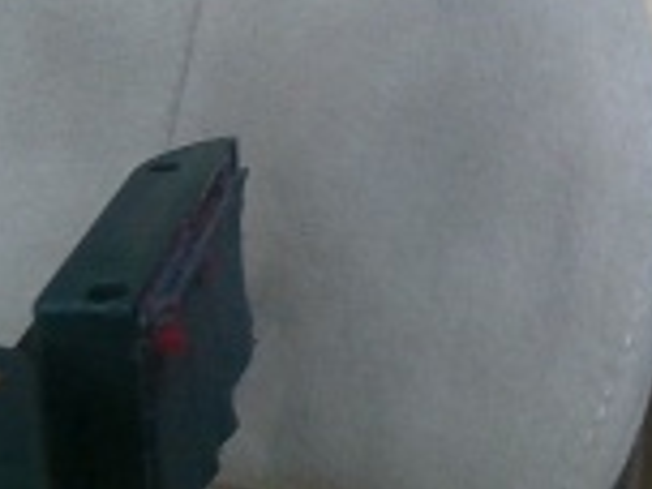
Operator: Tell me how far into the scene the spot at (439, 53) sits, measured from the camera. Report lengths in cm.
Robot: 11.1
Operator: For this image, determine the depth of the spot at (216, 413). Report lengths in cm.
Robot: 8.2
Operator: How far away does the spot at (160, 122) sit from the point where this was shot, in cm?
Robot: 10.2
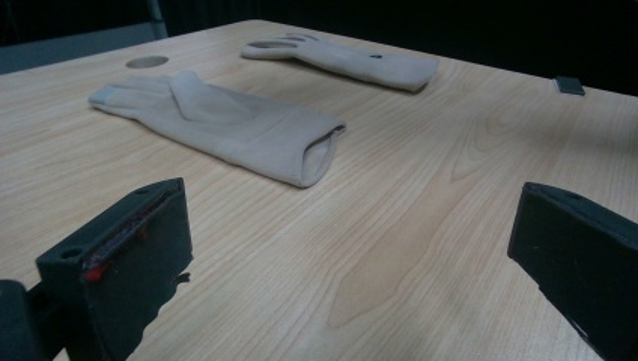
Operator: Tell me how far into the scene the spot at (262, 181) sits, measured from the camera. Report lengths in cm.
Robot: 21.2
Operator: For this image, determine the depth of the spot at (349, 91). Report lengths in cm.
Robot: 32.9
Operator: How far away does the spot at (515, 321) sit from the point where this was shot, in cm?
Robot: 13.6
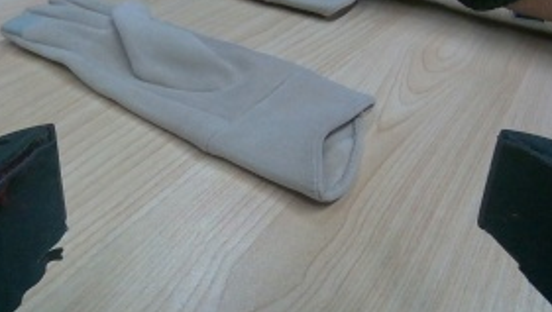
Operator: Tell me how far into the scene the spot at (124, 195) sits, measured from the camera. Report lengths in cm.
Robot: 17.2
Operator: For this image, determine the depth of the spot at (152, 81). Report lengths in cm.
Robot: 23.9
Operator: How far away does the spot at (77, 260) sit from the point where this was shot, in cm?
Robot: 14.7
